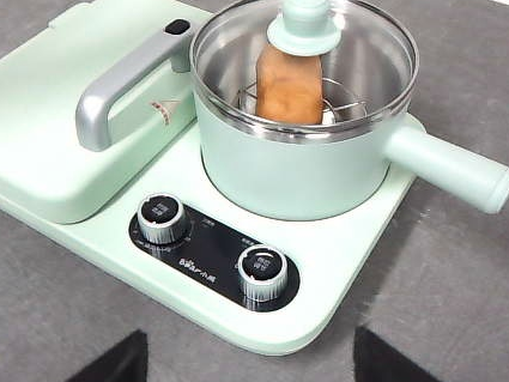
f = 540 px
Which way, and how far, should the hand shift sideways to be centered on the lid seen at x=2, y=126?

18.8 centimeters left

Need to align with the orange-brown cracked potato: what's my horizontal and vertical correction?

2.9 centimeters right, 2.3 centimeters up

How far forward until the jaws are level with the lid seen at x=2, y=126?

31.0 centimeters

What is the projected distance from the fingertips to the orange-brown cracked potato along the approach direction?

27.3 centimeters

